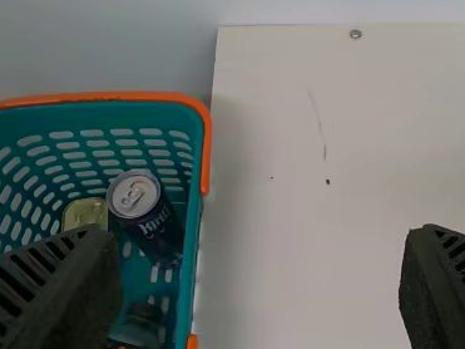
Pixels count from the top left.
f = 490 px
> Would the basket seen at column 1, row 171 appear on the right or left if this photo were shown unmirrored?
left
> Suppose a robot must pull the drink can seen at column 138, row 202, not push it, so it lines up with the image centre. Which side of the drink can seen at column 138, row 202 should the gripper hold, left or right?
right
